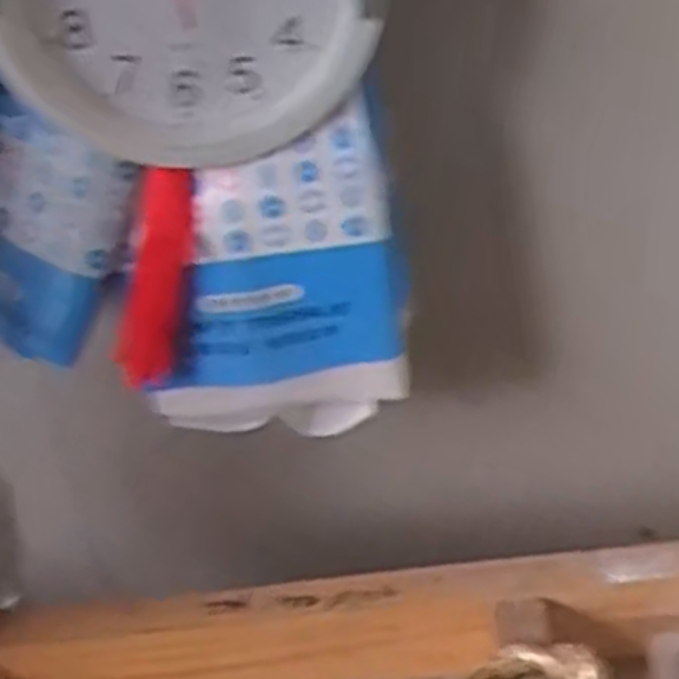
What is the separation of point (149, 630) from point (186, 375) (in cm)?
11.5

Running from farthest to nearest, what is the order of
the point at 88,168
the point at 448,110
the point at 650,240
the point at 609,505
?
the point at 609,505, the point at 650,240, the point at 448,110, the point at 88,168

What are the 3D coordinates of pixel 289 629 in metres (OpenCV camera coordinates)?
(-0.023, 0.133, 0.496)

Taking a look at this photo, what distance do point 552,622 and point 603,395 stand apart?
21.5cm

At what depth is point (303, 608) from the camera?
497mm

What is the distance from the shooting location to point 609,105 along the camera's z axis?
23.16 inches

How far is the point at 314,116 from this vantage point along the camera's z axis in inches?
17.47

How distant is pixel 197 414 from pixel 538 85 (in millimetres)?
257

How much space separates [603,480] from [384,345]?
26.4 centimetres

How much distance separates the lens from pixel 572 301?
0.621 m

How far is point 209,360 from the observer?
0.488 meters

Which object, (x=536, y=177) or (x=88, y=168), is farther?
(x=536, y=177)

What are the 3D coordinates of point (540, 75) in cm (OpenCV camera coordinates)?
(11.1, -14.5, 56.2)

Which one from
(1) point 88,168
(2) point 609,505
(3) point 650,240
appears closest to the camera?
(1) point 88,168

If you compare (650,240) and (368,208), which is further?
(650,240)

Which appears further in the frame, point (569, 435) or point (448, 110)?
point (569, 435)

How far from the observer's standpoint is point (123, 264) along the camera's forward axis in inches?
18.66

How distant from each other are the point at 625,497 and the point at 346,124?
36.9 centimetres

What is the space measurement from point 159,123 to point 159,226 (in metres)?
0.047

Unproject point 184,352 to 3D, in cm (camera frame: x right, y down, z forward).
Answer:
(-7.1, 0.5, 48.7)

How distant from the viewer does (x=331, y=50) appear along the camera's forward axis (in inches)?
16.87

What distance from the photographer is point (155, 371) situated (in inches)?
19.31

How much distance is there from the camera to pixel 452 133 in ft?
1.792
